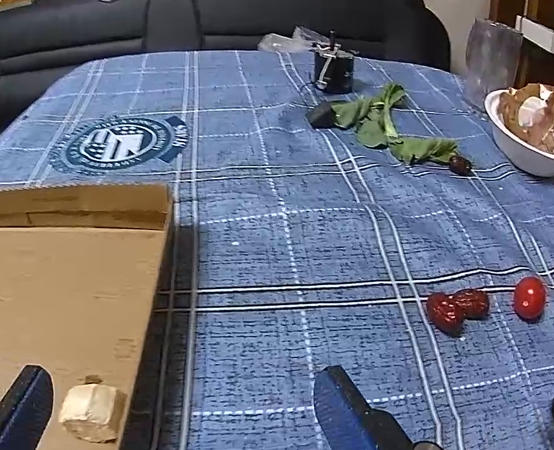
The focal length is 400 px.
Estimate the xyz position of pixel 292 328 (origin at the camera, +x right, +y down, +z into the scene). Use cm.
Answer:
(1.1, 6.3, 24.1)

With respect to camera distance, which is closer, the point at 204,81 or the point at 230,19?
the point at 204,81

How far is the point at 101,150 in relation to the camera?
39.0cm

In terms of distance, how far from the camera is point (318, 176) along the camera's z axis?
36.9 cm

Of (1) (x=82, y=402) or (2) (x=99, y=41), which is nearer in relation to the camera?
(1) (x=82, y=402)

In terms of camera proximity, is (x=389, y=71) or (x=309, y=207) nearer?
(x=309, y=207)

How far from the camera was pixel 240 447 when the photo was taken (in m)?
0.18

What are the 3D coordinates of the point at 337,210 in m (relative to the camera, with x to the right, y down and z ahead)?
(0.049, -0.012, 0.317)

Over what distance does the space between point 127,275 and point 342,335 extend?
0.15 m

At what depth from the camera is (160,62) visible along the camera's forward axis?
609 millimetres

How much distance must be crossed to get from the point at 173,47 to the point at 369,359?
127.3cm

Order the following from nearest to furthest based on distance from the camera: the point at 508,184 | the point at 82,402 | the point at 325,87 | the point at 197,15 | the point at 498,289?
the point at 82,402 → the point at 498,289 → the point at 508,184 → the point at 325,87 → the point at 197,15

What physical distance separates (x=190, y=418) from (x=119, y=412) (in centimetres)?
4.0

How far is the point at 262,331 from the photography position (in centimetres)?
23.7

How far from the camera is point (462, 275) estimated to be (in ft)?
0.93

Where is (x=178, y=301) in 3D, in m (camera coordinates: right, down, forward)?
(-0.063, 0.050, 0.248)

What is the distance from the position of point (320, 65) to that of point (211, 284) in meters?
0.39

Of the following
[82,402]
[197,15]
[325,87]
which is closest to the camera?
[82,402]

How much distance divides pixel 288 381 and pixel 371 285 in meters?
0.10

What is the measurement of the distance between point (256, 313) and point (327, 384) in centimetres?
14.8

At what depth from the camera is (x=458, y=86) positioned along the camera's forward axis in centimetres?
60.7

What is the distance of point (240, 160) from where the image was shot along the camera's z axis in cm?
38.4

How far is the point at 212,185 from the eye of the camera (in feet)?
1.15
